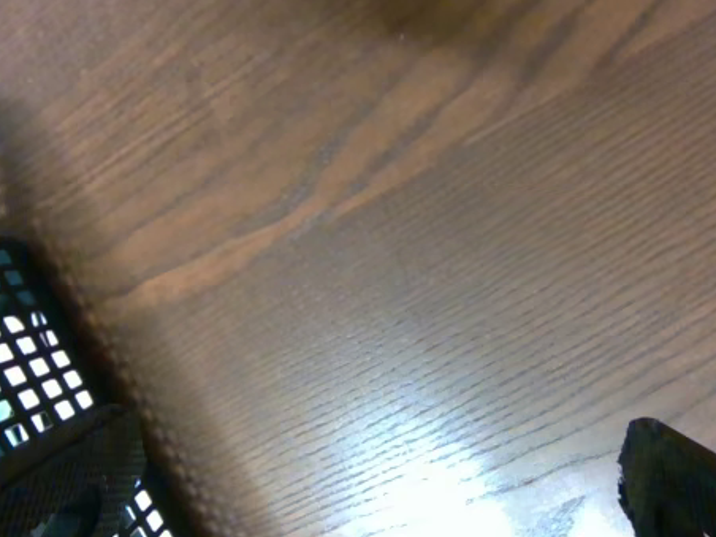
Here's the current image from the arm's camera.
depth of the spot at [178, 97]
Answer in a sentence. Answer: Relative to the camera, the spot at [178, 97] sits at a depth of 26.7 cm.
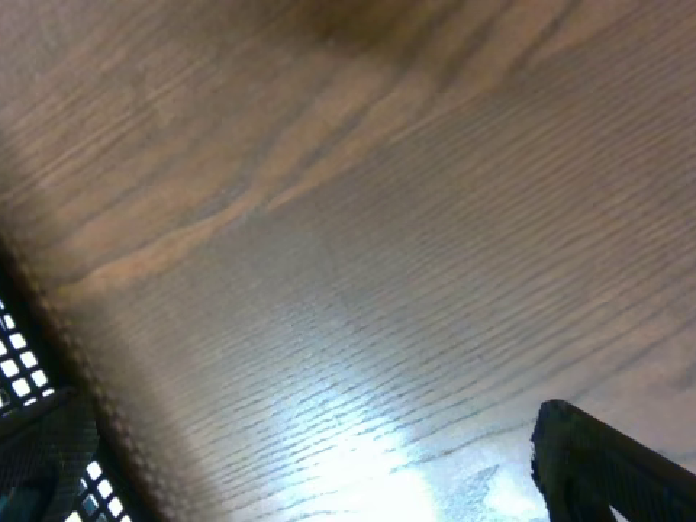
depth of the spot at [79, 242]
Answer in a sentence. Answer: Relative to the camera, the spot at [79, 242] sits at a depth of 26.4 cm.
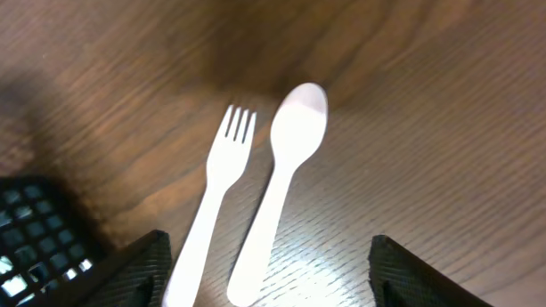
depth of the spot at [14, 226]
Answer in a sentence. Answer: Relative to the camera, the spot at [14, 226] sits at a depth of 16.0 cm.
